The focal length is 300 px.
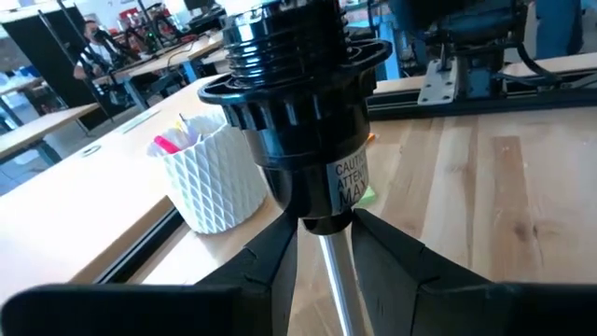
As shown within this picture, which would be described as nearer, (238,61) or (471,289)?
(471,289)

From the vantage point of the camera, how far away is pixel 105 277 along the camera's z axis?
13.99 inches

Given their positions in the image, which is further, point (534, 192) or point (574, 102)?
point (574, 102)

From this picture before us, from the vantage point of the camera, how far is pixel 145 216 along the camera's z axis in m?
0.525

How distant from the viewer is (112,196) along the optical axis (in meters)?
0.633

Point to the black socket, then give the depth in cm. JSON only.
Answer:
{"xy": [303, 104], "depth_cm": 7.5}

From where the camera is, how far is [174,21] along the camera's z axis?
140.86 inches

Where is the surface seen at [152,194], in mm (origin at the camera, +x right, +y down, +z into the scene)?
(-284, 46, 579)

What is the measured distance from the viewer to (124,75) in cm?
283.5

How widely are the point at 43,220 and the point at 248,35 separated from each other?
79.7 cm

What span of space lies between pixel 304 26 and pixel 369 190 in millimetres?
298

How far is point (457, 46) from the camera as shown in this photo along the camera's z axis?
394mm

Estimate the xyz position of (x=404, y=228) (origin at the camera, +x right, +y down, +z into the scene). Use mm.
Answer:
(102, 57, 296)

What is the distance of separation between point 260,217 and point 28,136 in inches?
82.30

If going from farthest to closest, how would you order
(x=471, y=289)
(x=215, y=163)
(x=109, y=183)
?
(x=109, y=183) > (x=215, y=163) > (x=471, y=289)

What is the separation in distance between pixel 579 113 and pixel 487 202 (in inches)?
7.49

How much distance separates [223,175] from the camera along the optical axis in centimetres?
34.4

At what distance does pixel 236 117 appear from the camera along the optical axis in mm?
84
